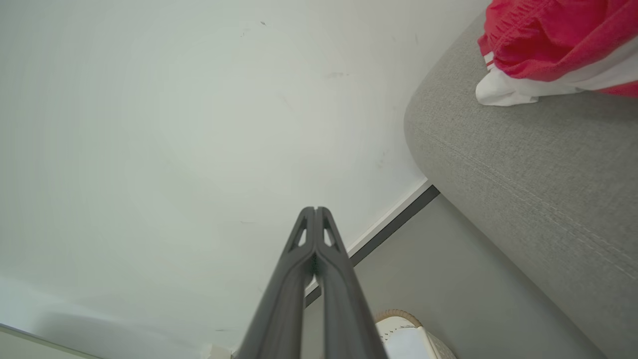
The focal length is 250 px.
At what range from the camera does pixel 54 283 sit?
71.9 cm

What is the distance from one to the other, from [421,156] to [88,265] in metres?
0.935

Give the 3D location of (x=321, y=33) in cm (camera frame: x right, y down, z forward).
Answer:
(0.9, -32.3, 46.6)

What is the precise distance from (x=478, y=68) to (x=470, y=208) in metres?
0.168

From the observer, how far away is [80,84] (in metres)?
0.466

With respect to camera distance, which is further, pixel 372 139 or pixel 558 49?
pixel 372 139

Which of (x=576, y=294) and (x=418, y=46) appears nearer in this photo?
(x=576, y=294)

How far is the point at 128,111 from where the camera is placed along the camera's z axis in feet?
1.649

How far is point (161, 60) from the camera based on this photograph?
463 millimetres

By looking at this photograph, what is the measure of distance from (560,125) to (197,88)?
564 millimetres

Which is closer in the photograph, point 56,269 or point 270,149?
point 270,149

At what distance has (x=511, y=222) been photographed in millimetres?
219

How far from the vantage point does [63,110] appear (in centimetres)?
48.6

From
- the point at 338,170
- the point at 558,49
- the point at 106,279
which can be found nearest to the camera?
the point at 558,49

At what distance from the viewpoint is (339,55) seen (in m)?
0.488

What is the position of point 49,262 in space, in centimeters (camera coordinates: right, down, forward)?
(-78.8, 18.8, 67.7)

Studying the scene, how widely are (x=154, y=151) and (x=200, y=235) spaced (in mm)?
250

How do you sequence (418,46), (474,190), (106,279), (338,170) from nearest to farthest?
(474,190), (418,46), (338,170), (106,279)

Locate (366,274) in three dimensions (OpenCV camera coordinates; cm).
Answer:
(15.2, 23.6, 75.2)

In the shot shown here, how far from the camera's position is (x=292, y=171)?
0.606 meters

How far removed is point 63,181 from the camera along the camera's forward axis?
561mm

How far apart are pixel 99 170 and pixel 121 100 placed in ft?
0.616

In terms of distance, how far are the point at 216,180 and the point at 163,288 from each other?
0.441 meters
